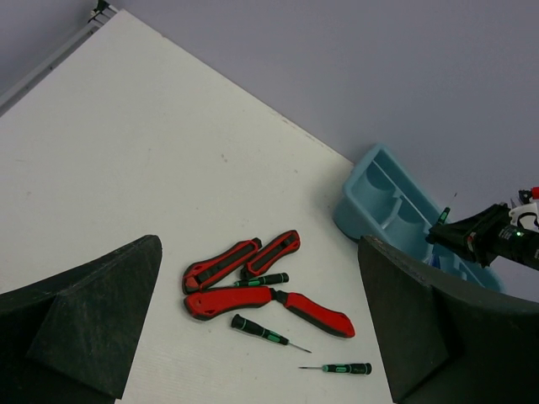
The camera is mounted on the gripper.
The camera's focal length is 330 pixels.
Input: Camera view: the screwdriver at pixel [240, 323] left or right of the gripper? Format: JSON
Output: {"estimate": "left"}
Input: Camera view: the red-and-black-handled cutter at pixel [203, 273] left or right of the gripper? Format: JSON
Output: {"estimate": "left"}
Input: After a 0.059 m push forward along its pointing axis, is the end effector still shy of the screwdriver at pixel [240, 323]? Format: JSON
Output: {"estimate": true}
